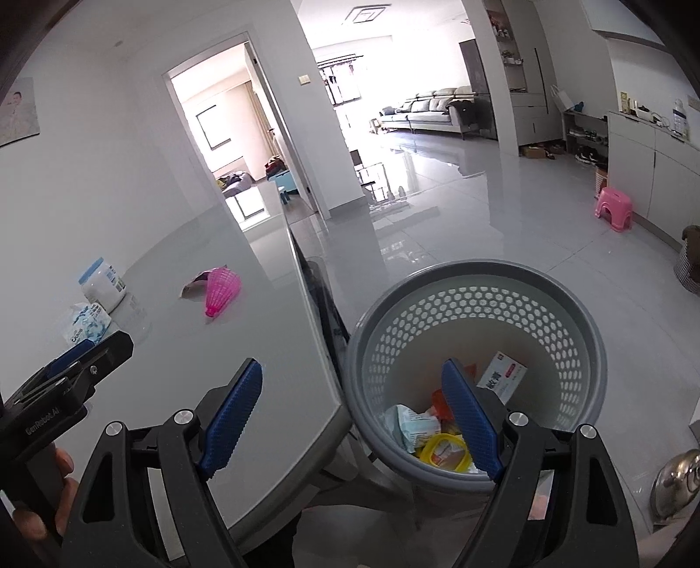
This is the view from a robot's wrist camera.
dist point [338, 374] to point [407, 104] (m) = 6.62
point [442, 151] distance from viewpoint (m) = 3.28
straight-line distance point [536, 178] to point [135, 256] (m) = 3.48
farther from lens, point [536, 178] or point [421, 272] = point [536, 178]
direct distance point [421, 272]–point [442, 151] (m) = 3.80
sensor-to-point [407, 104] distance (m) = 4.90
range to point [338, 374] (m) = 0.25
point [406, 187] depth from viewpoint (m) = 2.53
